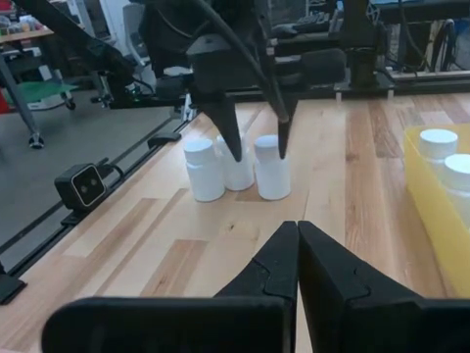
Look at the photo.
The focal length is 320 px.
the bottle at (205,173) long side:
3.0 inches
gripper opening for the bottle at (205,173):
1.5 inches
depth to the bottle at (205,173):
15.0 inches
